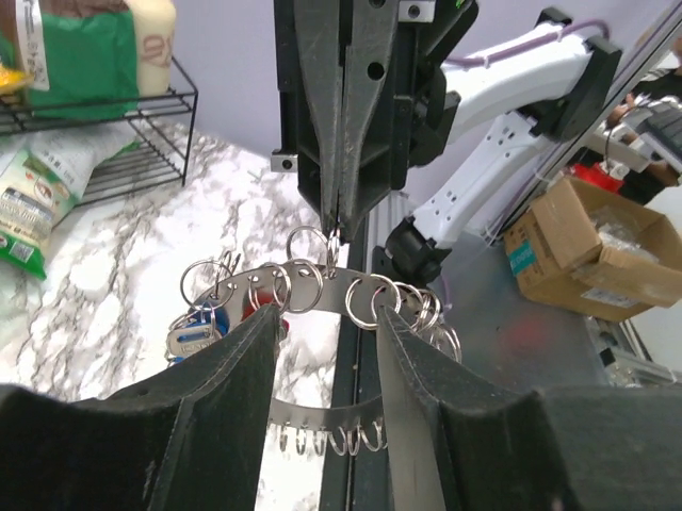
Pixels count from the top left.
- closer one (the point at (520, 182), the point at (258, 214)): The point at (258, 214)
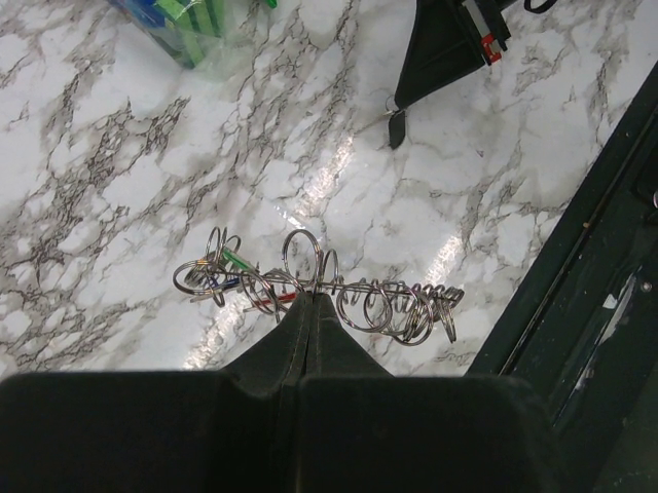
- closer one (the point at (29, 156), the point at (554, 129)): The point at (29, 156)
